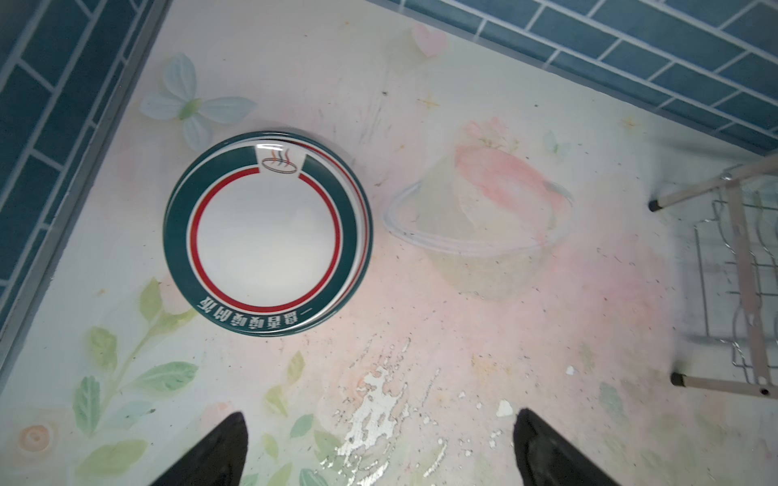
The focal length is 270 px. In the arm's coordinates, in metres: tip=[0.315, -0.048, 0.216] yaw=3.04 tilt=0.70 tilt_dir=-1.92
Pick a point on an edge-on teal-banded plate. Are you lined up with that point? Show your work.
Edge-on teal-banded plate: at (268, 237)
Where the gripper would land if lowered vertically: (342, 351)
Offset right in the image ~ -0.082 m
Offset up in the image ~ 0.112 m
Image right, in the arm's axes = (cos(yaw), sin(yaw)) = (cos(3.04), sin(3.04)) = (-0.995, 0.101)
Image up, in the arm's axes = (-sin(yaw), cos(yaw)) = (-0.101, -0.995)
Move = offset right * image right + offset up * image up = -0.082 * (-0.995, 0.101) + 0.112 * (-0.101, -0.995) = (0.070, -0.120) m
Goal = tip + move = (0.315, -0.048) + (0.070, -0.120) = (0.385, -0.168) m
Distance to move = sqrt(0.070**2 + (-0.120)**2) = 0.139 m
Lined up (within 0.02 m)? 0.139 >= 0.02, so no
